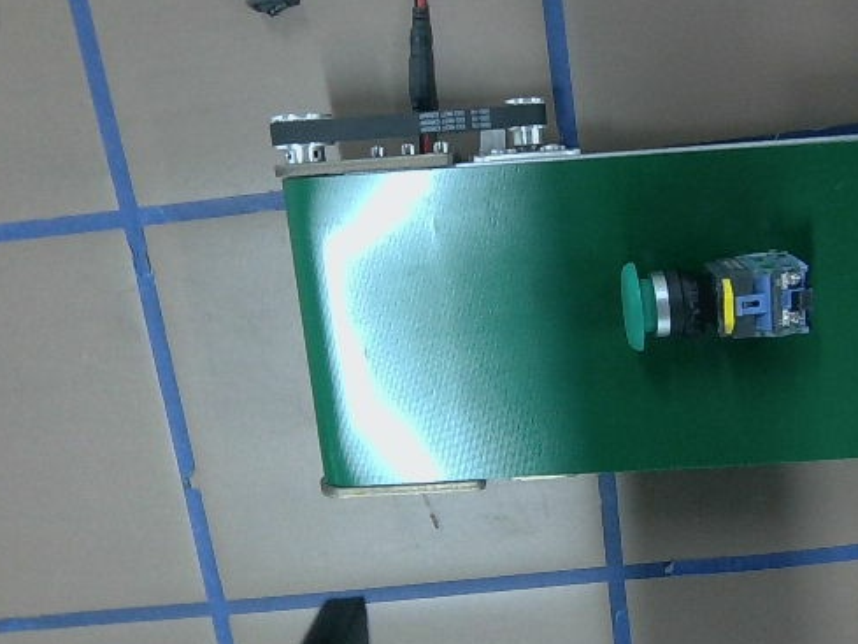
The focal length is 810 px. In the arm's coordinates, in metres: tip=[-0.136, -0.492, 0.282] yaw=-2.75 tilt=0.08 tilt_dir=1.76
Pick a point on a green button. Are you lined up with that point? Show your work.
Green button: at (711, 297)
Where the gripper would land: (584, 354)
Offset right in the image ≈ 0.053 m
Offset up in the image ≈ 0.030 m
Image right, in the arm's axes = (cos(yaw), sin(yaw)) = (cos(-2.75), sin(-2.75)) = (-0.924, -0.382)
Image up, in the arm's axes = (-sin(yaw), cos(yaw)) = (0.382, -0.924)
Move = offset right × image right + offset up × image up = 0.053 × (-0.924, -0.382) + 0.030 × (0.382, -0.924) = (-0.038, -0.048) m
Goal = tip + move = (-0.136, -0.492) + (-0.038, -0.048) = (-0.174, -0.540) m
Distance to move = √((-0.038)² + (-0.048)²) = 0.061 m
Lined up (within 0.02 m)? 0.061 ≥ 0.02, so no
